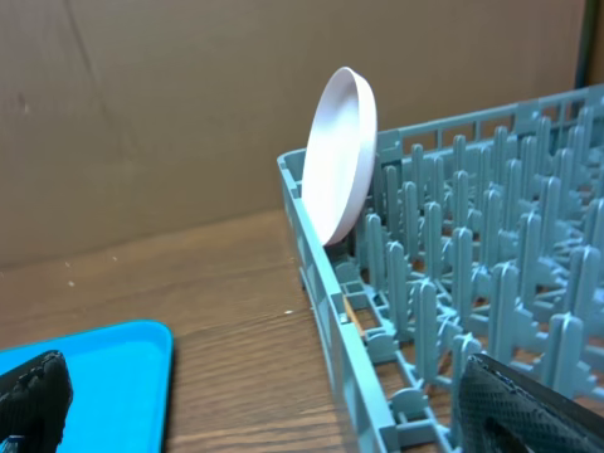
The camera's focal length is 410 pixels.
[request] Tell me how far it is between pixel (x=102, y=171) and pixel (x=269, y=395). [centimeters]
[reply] 41.8 centimeters.
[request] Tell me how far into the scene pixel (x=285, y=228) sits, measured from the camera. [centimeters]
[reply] 57.5 centimeters.
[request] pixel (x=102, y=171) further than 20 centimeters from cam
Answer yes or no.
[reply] Yes.
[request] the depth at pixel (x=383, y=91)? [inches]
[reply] 23.0 inches.
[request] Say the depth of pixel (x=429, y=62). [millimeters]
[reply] 577 millimeters.
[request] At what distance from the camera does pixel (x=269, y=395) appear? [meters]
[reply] 0.319 meters.
